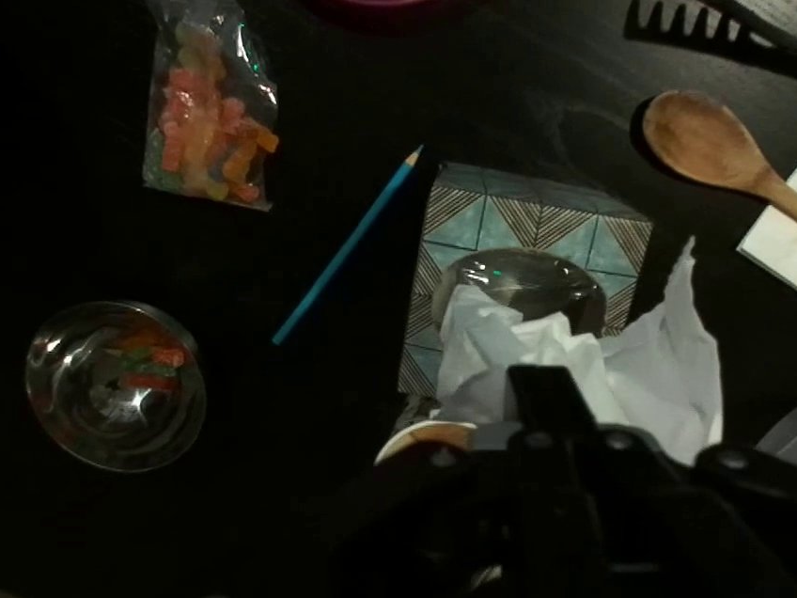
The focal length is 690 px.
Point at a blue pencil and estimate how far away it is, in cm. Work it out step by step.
Location: (409, 163)
Opposite edges: (275, 344), (422, 146)
Size in the image = √((422 - 275)² + (344 - 146)²) = 247 px
Actual size ≈ 17.3 cm
Depth = focal length × actual size / size in the image = 690 × 17.3 / 247 = 48.3 cm
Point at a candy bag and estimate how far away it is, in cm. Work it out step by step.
Location: (212, 97)
Opposite edges: (150, 101), (277, 105)
Size in the image = √((277 - 150)² + (105 - 101)²) = 127 px
Actual size ≈ 8.2 cm
Depth = focal length × actual size / size in the image = 690 × 8.2 / 127 = 44.6 cm
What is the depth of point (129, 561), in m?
0.570
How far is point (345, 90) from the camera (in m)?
0.445
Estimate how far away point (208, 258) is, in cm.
48.4
